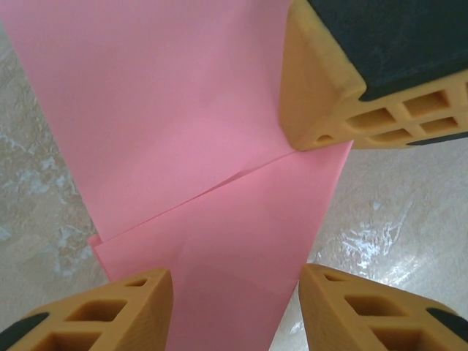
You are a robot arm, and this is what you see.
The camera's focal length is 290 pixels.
finger-to-pink paper at <235, 246> gap: 0.02 m
